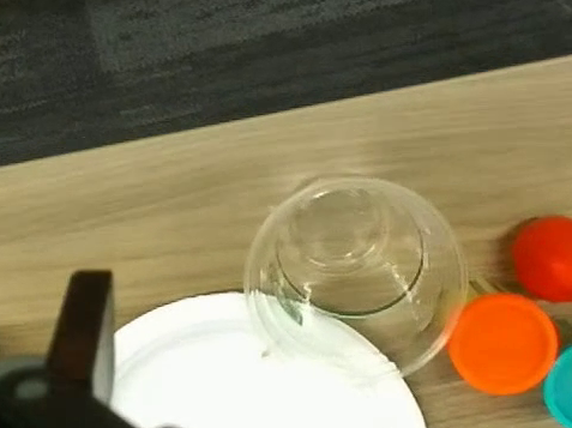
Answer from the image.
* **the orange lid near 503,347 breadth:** 5.1 cm.
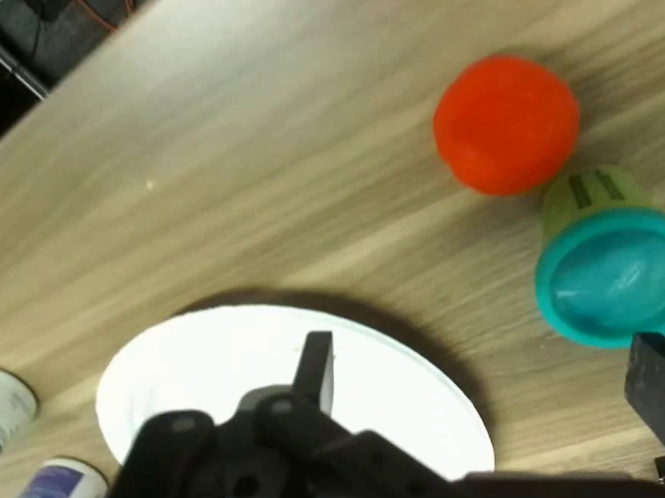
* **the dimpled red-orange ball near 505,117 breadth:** 4.4 cm.
